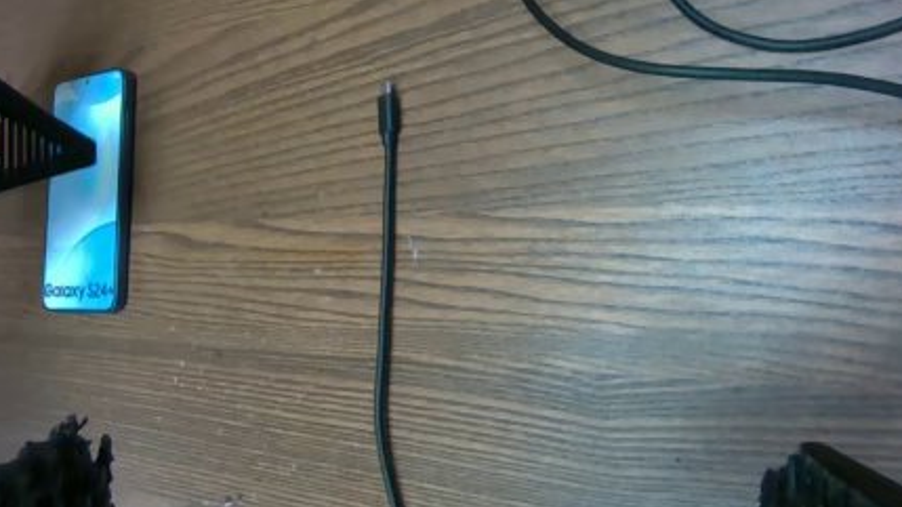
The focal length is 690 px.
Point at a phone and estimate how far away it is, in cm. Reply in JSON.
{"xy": [97, 97], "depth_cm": 44.8}
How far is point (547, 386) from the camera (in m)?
0.31
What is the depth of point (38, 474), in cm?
7.9
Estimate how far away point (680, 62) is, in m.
0.29
